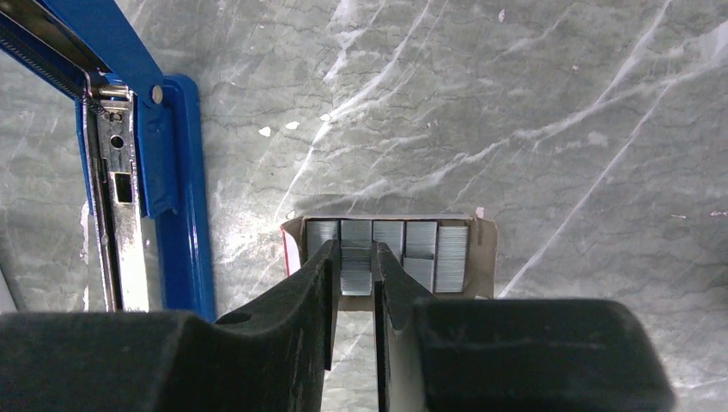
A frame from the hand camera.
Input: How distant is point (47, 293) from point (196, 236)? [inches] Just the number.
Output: 3.2
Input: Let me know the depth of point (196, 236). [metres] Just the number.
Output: 0.151
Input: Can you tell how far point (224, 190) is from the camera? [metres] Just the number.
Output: 0.153
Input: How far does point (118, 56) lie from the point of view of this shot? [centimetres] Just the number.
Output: 9.9
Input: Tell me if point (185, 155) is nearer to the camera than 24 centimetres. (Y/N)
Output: Y
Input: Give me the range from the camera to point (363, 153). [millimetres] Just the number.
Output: 149
